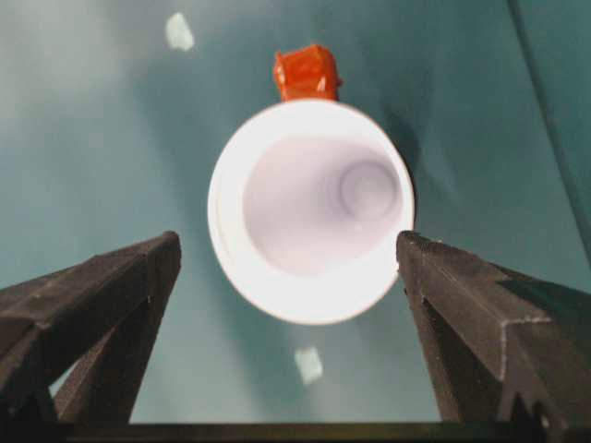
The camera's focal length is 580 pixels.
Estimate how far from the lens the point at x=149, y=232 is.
roughly 311 millimetres
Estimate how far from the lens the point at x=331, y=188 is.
roughly 270 millimetres
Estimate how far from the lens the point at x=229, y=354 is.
roughly 322 millimetres
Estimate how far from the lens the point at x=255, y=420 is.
roughly 327 millimetres
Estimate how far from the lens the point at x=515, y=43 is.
roughly 269 millimetres
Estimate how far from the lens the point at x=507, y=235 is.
roughly 290 millimetres
